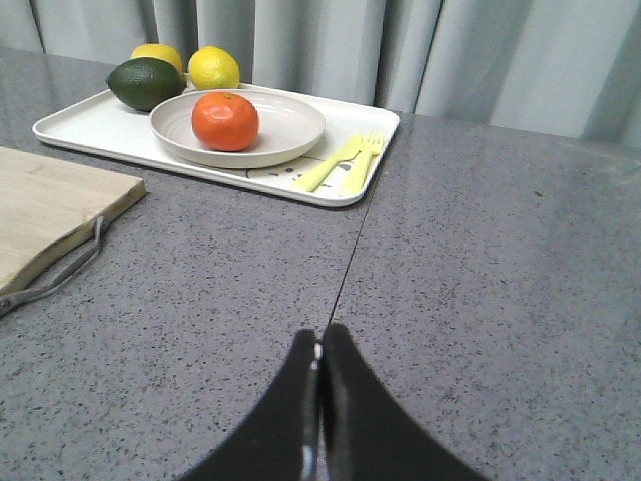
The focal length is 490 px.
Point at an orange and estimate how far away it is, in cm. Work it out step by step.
Pixel: (225, 122)
Opposite edges: (191, 121), (258, 121)
Size in pixels = 258 - 191 = 67 px
True size ≈ 7.1 cm
Distance = focal length * true size / size in pixels = 490 * 7.1 / 67 = 51.9 cm
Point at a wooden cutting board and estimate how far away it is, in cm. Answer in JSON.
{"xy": [54, 199], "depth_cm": 42.5}
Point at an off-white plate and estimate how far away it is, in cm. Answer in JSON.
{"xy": [292, 125], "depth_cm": 62.2}
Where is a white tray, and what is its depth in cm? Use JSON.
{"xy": [98, 125], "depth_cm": 59.4}
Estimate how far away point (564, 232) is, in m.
0.475
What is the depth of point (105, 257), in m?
0.391
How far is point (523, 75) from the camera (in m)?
0.680
